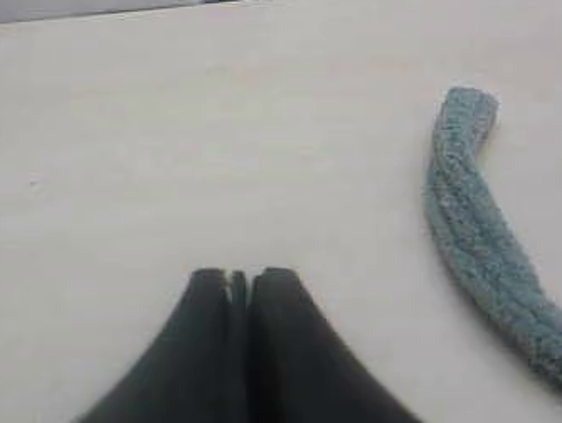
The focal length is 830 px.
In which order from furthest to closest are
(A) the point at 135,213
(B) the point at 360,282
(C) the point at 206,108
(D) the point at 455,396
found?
(C) the point at 206,108, (A) the point at 135,213, (B) the point at 360,282, (D) the point at 455,396

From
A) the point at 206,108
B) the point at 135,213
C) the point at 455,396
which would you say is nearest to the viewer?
the point at 455,396

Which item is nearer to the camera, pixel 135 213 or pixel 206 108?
pixel 135 213

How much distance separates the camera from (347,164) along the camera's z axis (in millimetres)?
478

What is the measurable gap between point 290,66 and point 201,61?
68 millimetres

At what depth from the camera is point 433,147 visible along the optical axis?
0.46 metres

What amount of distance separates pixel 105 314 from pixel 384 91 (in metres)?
0.25

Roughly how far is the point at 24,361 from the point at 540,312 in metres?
0.22

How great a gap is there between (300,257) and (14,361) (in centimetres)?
14.3

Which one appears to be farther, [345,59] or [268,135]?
[345,59]

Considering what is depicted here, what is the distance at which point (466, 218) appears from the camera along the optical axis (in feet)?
1.30

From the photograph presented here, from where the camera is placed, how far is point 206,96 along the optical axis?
1.816ft

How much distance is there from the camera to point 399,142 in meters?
0.49

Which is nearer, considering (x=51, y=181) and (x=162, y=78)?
(x=51, y=181)

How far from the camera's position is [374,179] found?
1.520 feet

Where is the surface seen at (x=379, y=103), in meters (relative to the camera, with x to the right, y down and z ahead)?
(0.063, -0.069, 0.531)

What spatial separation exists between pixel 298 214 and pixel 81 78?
0.23 m

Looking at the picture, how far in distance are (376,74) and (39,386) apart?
0.31 m

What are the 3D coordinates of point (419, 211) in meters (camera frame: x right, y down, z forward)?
(0.073, 0.000, 0.437)

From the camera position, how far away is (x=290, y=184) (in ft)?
1.53

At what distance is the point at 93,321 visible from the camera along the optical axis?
1.283 ft

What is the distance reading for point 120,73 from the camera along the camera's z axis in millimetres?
589

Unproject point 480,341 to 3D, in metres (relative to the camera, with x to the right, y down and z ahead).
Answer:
(0.084, 0.054, 0.361)
